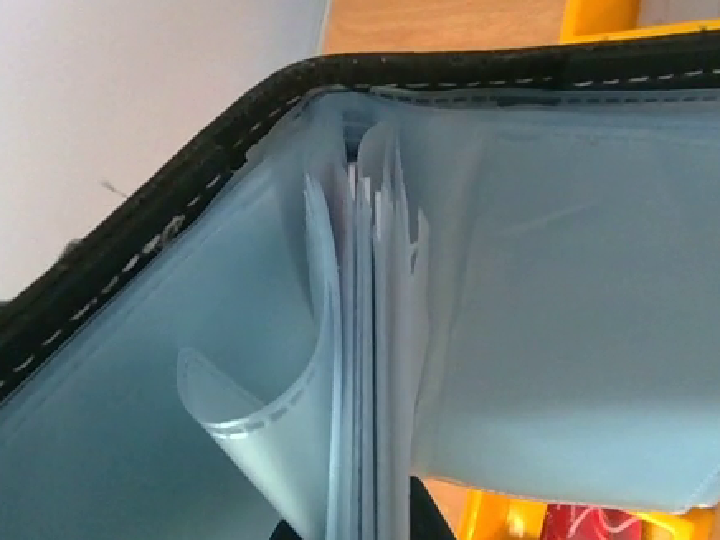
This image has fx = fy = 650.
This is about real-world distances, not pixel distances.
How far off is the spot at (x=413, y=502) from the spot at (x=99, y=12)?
That's roughly 69.3 centimetres.
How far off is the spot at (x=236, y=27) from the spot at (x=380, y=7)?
That's roughly 17.8 centimetres.
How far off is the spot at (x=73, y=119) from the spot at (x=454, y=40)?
That's roughly 38.6 centimetres.
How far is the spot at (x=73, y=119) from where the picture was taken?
Roughly 65.1 centimetres from the viewpoint.
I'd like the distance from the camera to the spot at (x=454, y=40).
About 62.0 centimetres.
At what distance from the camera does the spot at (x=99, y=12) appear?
Its depth is about 65.0 centimetres.
